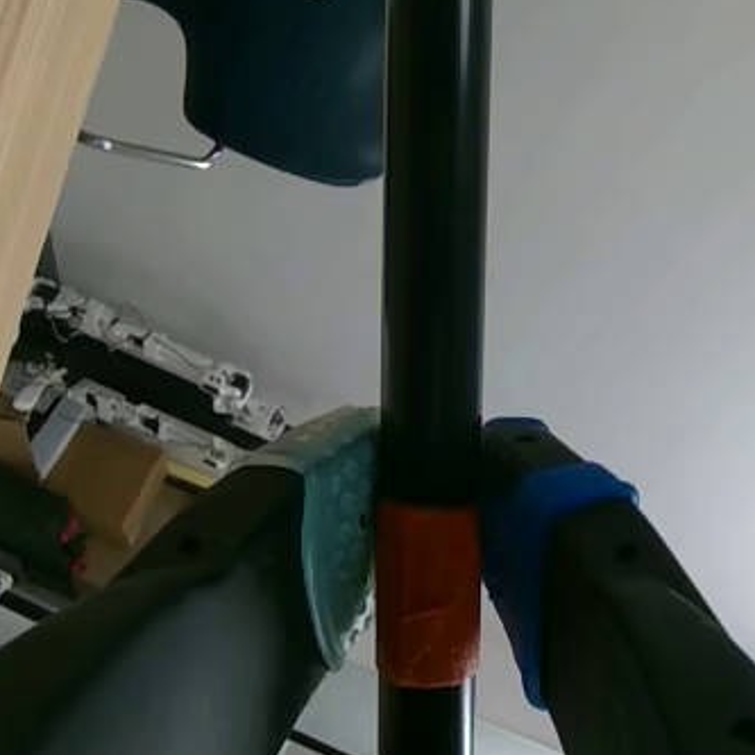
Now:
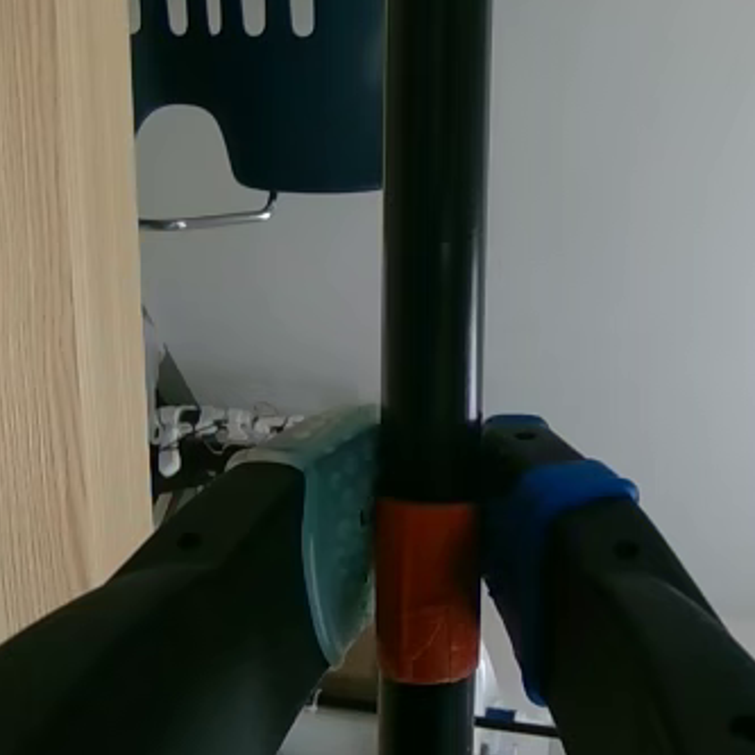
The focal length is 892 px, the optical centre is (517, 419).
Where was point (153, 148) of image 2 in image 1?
hidden
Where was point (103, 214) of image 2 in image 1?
[18, 189]
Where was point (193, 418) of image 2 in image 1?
[48, 295]
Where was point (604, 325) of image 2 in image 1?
[502, 360]
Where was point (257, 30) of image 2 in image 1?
out of view
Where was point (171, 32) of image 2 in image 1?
out of view
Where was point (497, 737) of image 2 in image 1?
hidden
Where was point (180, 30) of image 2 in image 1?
out of view
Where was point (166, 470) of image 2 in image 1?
hidden
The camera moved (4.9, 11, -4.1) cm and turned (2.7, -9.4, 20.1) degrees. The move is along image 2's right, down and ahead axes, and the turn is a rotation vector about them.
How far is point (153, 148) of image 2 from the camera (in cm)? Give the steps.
Same point in image 1: hidden, so can't triangulate
Depth by eye ≈ 143.7 cm
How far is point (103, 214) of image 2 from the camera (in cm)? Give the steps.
Same point in image 1: (18, 189)
Lens distortion: too large to triangulate
Depth by eye ≈ 53.4 cm
